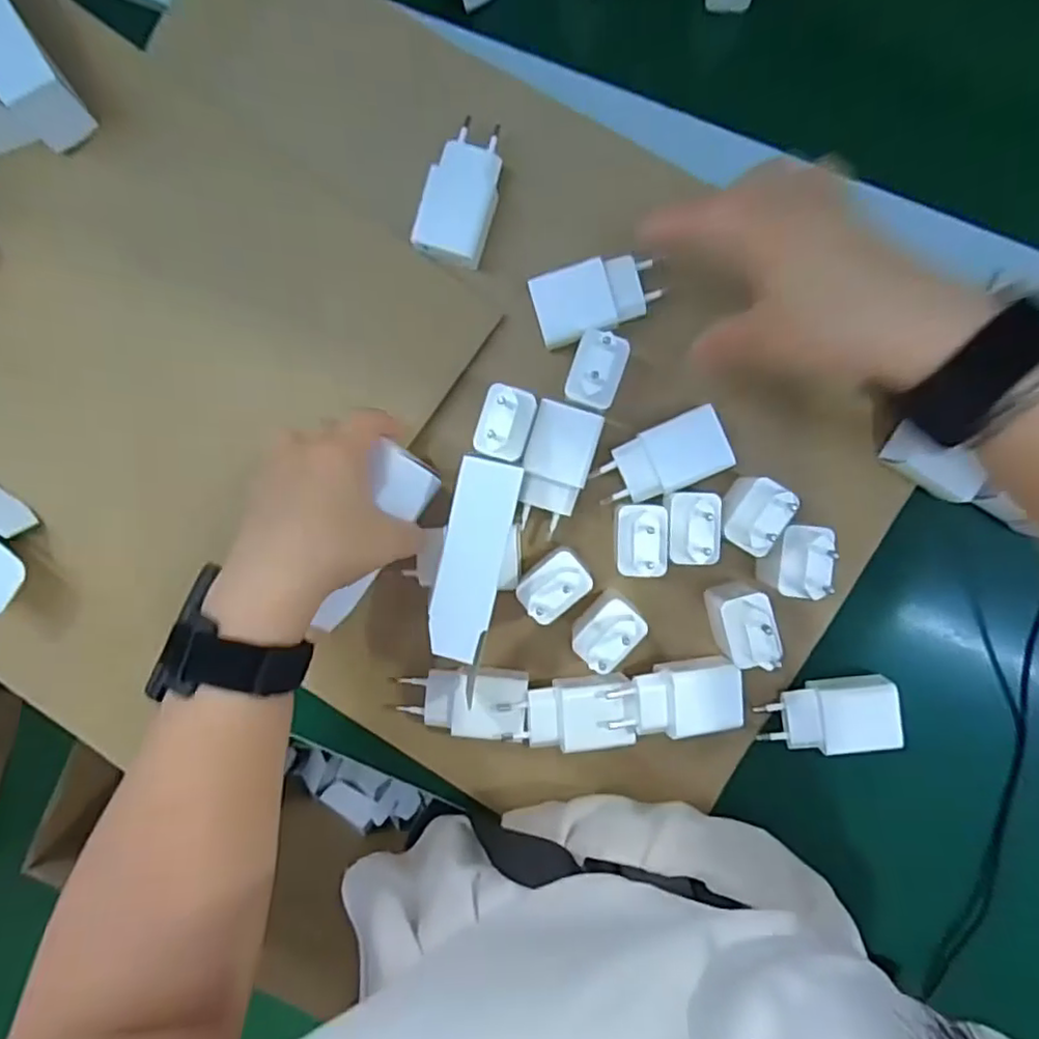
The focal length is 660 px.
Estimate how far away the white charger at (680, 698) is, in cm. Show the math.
Edges: (630, 693), (744, 693)
Actual size ≈ 6.8 cm
Size in pixels = 744 - 630 = 114 px
Depth = focal length · actual size / size in pixels = 660 · 6.8 / 114 = 39.4 cm
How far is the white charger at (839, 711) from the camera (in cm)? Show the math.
Edges: (757, 736), (902, 722)
Actual size ≈ 8.8 cm
Size in pixels = √((902 - 757)² + (736 - 722)²) = 146 px
Depth = focal length · actual size / size in pixels = 660 · 8.8 / 146 = 39.8 cm
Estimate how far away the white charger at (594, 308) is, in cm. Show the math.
Edges: (539, 330), (660, 289)
Actual size ≈ 7.5 cm
Size in pixels = √((660 - 539)² + (330 - 289)²) = 128 px
Depth = focal length · actual size / size in pixels = 660 · 7.5 / 128 = 38.7 cm
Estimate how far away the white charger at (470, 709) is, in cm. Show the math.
Edges: (395, 708), (527, 712)
Actual size ≈ 8.2 cm
Size in pixels = √((527 - 395)² + (712 - 708)²) = 132 px
Depth = focal length · actual size / size in pixels = 660 · 8.2 / 132 = 41.0 cm
